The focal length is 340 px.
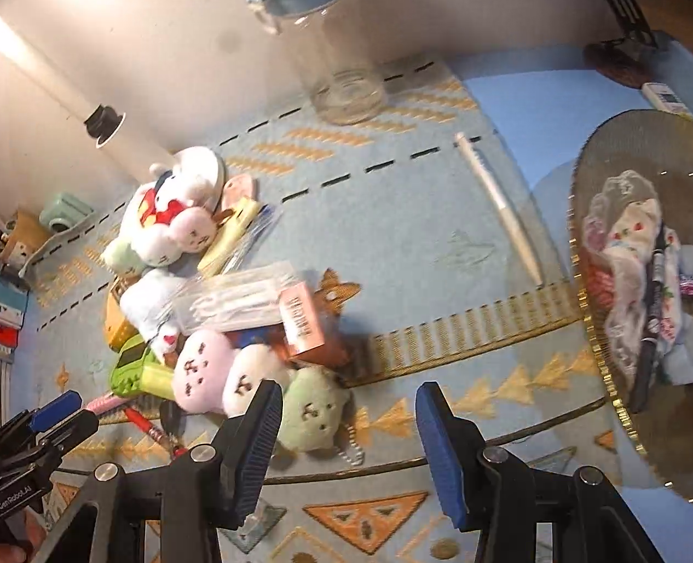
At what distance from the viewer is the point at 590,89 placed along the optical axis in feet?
0.813

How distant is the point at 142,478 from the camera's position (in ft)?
0.204

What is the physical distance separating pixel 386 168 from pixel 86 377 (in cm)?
40.0

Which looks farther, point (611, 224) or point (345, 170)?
point (345, 170)

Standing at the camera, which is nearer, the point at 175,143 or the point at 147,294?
the point at 147,294

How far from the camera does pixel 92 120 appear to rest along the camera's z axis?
235 millimetres

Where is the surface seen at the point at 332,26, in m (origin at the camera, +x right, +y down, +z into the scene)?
(-0.012, -0.208, 0.218)

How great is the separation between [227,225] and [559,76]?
1.242 feet

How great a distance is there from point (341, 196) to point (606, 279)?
8.16 inches

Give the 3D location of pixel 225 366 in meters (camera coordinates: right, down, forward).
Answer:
(-0.074, 0.052, 0.194)

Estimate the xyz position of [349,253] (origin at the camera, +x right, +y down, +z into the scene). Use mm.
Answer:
(2, -21, 253)

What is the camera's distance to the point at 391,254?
24.2 cm

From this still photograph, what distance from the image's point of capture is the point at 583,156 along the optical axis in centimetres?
15.1

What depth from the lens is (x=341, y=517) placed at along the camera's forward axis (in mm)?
183

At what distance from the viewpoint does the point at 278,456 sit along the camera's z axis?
21.1cm

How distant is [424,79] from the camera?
0.303 meters

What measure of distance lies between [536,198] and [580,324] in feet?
0.332

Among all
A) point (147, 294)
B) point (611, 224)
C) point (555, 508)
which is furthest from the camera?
point (147, 294)

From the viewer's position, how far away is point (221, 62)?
10.93 inches

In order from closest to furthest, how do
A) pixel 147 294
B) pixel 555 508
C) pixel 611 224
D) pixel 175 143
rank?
1. pixel 555 508
2. pixel 611 224
3. pixel 147 294
4. pixel 175 143

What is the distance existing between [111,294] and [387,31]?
0.391 metres

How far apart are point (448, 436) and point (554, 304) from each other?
0.159 m

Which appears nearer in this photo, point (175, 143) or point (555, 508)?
point (555, 508)
